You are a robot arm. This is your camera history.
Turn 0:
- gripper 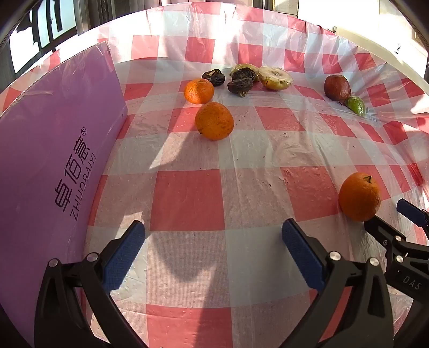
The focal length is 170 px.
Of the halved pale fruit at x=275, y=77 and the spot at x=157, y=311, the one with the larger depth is the halved pale fruit at x=275, y=77.
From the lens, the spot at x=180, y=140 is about 170 mm away.
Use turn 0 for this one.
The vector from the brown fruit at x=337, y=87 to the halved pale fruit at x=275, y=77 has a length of 149 mm.
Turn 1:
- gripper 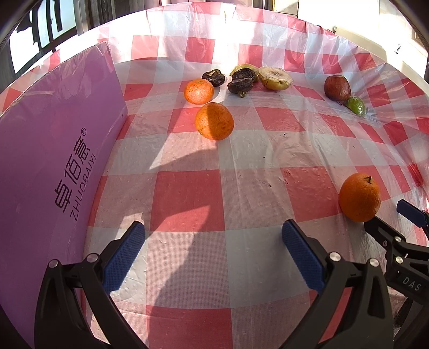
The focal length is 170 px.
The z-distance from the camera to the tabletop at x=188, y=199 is 129 mm.
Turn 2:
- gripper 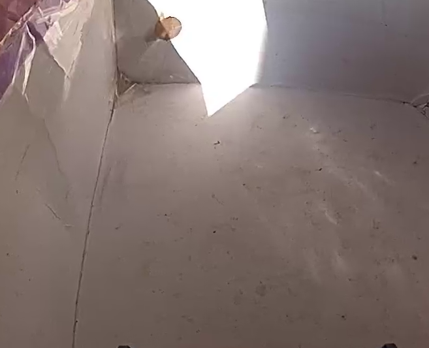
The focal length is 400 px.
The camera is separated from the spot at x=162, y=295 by 191 mm.
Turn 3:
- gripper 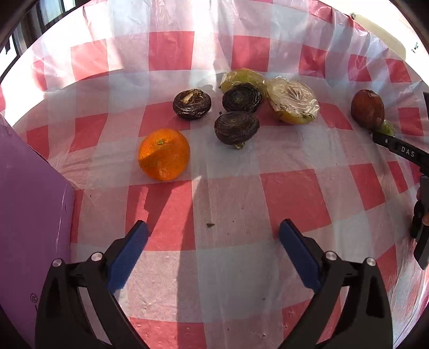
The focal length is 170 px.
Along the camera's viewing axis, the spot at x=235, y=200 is 125 mm out.
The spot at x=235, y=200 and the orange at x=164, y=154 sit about 63 mm from each other.
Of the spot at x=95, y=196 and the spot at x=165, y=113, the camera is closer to the spot at x=95, y=196.
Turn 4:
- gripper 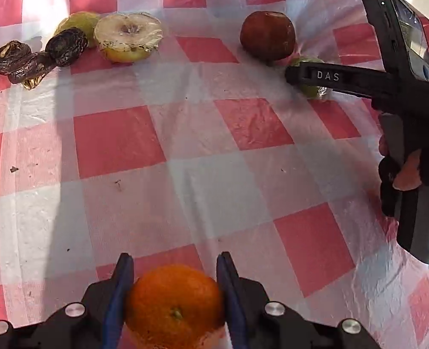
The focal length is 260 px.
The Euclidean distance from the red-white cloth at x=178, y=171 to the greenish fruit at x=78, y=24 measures 179 mm.
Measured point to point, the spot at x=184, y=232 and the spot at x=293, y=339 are 95 mm apart.
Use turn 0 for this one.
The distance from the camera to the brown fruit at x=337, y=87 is 226 mm.
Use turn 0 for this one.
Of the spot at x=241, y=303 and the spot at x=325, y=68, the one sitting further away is the spot at x=325, y=68.
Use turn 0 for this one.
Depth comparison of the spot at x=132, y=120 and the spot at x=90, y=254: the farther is the spot at x=132, y=120.
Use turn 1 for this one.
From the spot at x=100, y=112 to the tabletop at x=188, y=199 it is 124 mm.
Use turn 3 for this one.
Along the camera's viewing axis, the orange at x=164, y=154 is 111 mm out.
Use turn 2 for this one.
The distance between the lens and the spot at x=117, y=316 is 183 mm.
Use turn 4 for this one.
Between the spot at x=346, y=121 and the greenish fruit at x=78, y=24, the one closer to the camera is the greenish fruit at x=78, y=24.
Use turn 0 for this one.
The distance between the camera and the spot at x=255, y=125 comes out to 185 mm.
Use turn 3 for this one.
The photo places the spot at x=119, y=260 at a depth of 66 mm.
